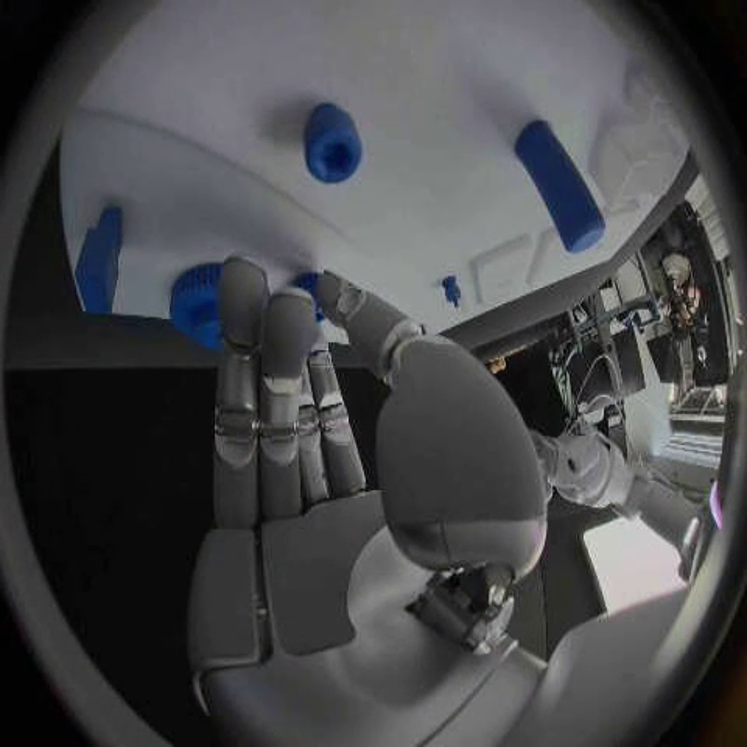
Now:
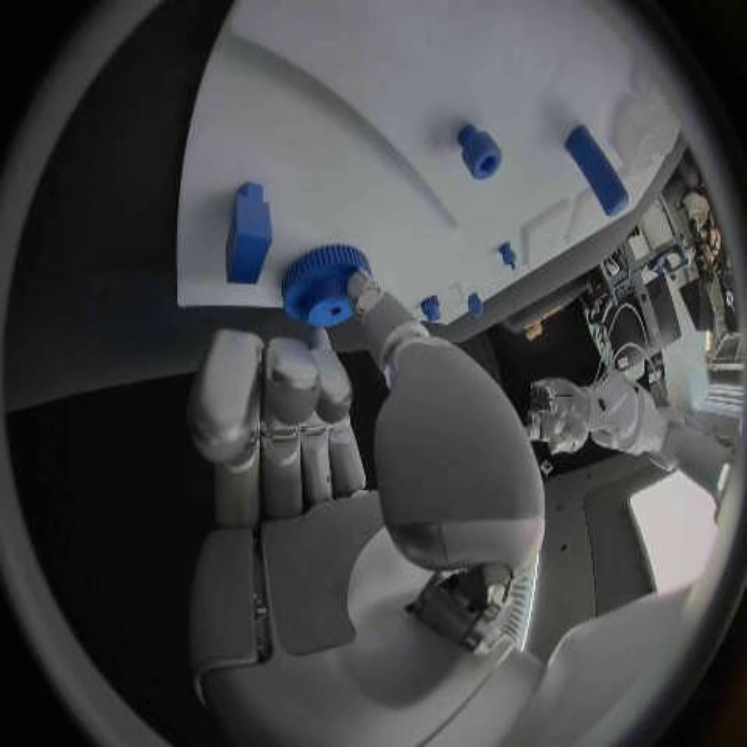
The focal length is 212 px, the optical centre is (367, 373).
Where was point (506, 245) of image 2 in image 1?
[451, 278]
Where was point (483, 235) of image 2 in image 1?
[419, 266]
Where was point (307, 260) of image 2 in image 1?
[188, 277]
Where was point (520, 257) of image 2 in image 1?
[471, 294]
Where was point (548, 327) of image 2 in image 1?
[512, 365]
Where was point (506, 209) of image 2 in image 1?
[444, 235]
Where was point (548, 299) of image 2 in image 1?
[513, 339]
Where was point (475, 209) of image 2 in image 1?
[397, 230]
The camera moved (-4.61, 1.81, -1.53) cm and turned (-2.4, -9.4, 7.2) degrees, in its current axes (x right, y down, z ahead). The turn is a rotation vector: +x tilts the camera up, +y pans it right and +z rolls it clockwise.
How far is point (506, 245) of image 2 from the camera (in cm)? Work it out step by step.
Same point in image 1: (451, 278)
Lens distortion: too large to triangulate
Depth: about 16.0 cm
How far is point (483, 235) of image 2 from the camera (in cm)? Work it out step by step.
Same point in image 1: (419, 266)
Lens distortion: too large to triangulate
Depth: about 14.3 cm
